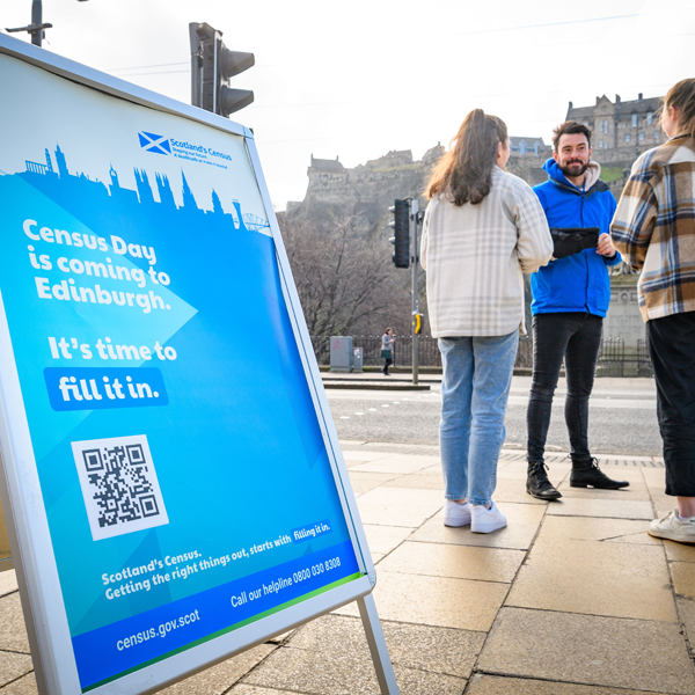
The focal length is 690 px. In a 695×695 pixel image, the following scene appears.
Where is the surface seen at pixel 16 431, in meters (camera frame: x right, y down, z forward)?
(-0.57, 0.14, 1.19)

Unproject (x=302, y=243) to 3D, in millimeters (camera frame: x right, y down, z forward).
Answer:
(-2329, -5413, 36188)

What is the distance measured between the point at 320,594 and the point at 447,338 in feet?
6.79

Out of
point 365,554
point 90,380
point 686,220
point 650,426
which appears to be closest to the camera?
point 90,380

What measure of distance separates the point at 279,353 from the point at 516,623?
1190mm

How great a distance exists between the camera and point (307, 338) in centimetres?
183

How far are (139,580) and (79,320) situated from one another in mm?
515

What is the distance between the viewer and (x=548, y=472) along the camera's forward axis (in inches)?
212

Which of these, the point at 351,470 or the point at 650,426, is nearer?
the point at 351,470

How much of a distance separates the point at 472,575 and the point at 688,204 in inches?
74.6

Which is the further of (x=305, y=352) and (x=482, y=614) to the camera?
(x=482, y=614)

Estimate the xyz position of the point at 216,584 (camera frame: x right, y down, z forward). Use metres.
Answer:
(-0.27, 0.48, 1.40)

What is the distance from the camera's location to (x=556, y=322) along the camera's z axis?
13.6 feet

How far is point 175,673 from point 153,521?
10.8 inches

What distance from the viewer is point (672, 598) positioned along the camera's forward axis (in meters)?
2.39

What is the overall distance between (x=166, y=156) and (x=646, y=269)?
2453 mm

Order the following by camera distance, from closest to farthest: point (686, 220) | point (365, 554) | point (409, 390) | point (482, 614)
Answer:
point (365, 554)
point (482, 614)
point (686, 220)
point (409, 390)

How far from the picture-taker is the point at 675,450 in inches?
123

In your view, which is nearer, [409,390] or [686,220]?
[686,220]

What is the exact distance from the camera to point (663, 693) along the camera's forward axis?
172cm

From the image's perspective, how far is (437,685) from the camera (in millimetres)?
1788

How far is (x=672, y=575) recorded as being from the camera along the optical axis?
266 centimetres

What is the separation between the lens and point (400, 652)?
201 centimetres
